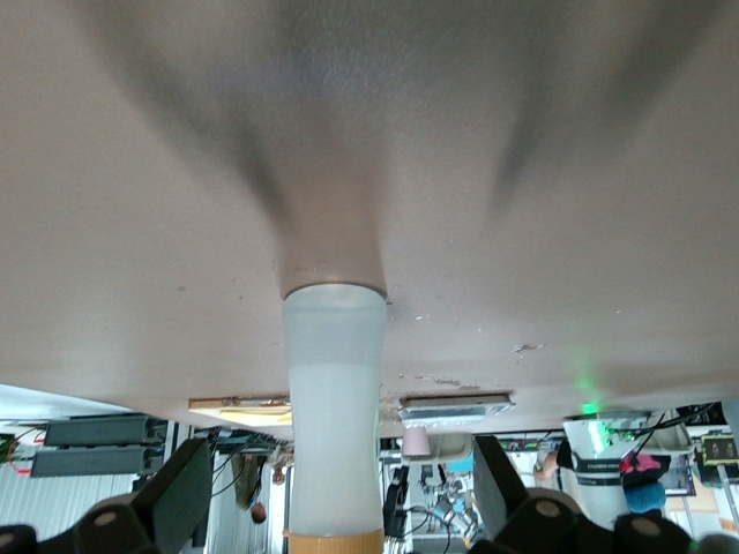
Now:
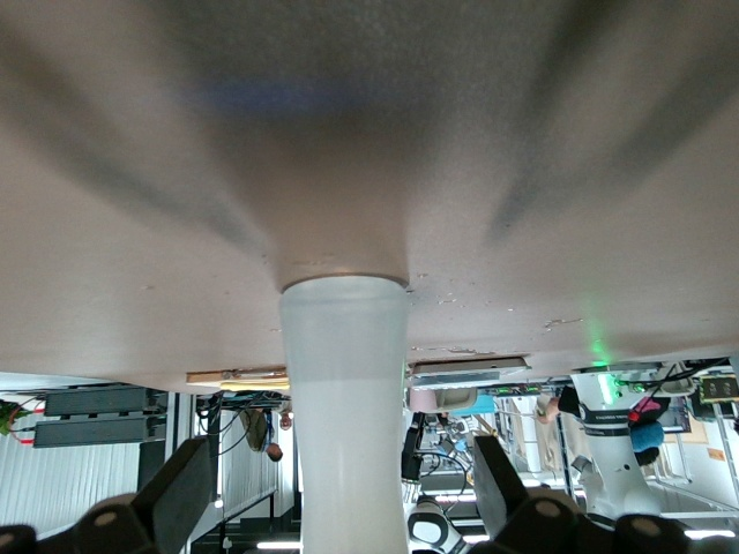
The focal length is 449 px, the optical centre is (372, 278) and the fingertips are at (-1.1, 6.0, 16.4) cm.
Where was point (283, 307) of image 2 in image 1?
[285, 311]
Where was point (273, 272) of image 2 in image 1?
[279, 278]
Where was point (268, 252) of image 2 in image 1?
[277, 256]
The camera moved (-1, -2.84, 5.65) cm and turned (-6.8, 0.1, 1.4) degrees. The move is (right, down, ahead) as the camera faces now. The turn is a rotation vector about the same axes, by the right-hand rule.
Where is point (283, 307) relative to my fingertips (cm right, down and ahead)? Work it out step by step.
In image 1: (285, 311)
Lens distortion: small
Without the rotation = (285, 311) rotated by (6.8, -0.1, -1.4) degrees = (285, 260)
Shift in y = 260 - 307 = -47 px
Pixels from centre = 260 - 278 = -18 px
Depth = (focal length * move down - pixels from centre * move ahead) / shift = (449 * (-2.84) - (-18) * 5.65) / (-47) = (-1275.16 - (-101.7)) / (-47) = -1173.46 / (-47) = 25.0 cm
Right of the camera = (x - centre x) * depth / focal length = (283 - 372) * 25.0 / 449 = -5.0 cm
Down from the camera = (y - centre y) * depth / focal length = (307 - 278) * 25.0 / 449 = 1.6 cm
From the fingertips = (right, down, depth) - fingertips = (-5.0, 1.6, 25.0) - (-1.1, 6.0, 16.4) = (-3.9, -4.4, 8.6) cm
Between the fingers? no
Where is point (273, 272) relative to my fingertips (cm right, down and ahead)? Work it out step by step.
In image 1: (279, 278)
Lens distortion: small
Without the rotation = (279, 278) rotated by (6.8, -0.1, -1.4) degrees = (277, 227)
Shift in y = 227 - 272 = -45 px
Pixels from centre = 227 - 278 = -51 px
Depth = (focal length * move down - pixels from centre * move ahead) / shift = (449 * (-2.84) - (-51) * 5.65) / (-45) = (-1275.16 - (-288.15)) / (-45) = -987.01 / (-45) = 21.9 cm
Right of the camera = (x - centre x) * depth / focal length = (273 - 372) * 21.9 / 449 = -4.8 cm
Down from the camera = (y - centre y) * depth / focal length = (272 - 278) * 21.9 / 449 = -0.3 cm
From the fingertips = (right, down, depth) - fingertips = (-4.8, -0.3, 21.9) - (-1.1, 6.0, 16.4) = (-3.7, -6.3, 5.5) cm
Between the fingers? no
